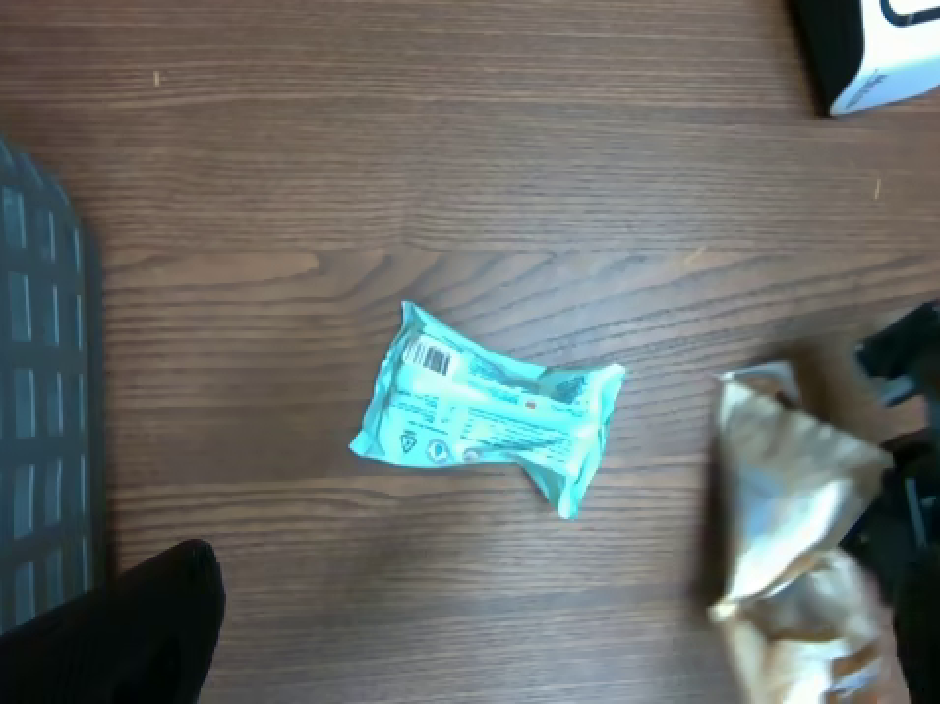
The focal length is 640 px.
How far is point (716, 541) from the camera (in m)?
0.38
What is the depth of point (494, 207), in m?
0.37
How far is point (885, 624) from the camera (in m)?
0.09
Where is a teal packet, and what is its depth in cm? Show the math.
Position in the image: (470, 408)
Edges: (377, 376), (605, 445)
Apparent span = sqrt((605 - 377)^2 + (445 - 376)^2) = 238 px
Physical span: about 12.7 cm
Distance from the camera = focal length * physical span / apparent span = 640 * 12.7 / 238 = 34.2 cm
